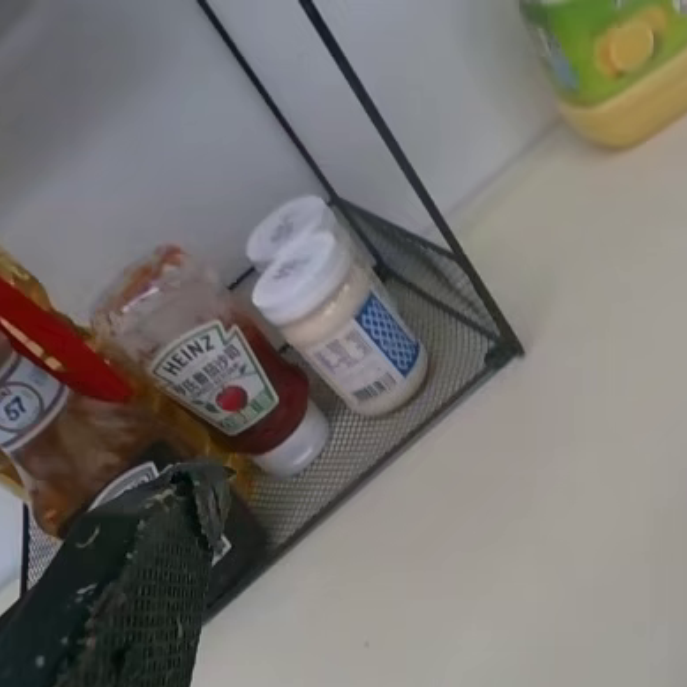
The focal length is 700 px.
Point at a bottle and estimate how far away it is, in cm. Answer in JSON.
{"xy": [168, 318], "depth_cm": 38.1}
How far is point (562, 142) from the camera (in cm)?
54.2
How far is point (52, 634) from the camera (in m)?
0.061
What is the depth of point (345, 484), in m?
0.409
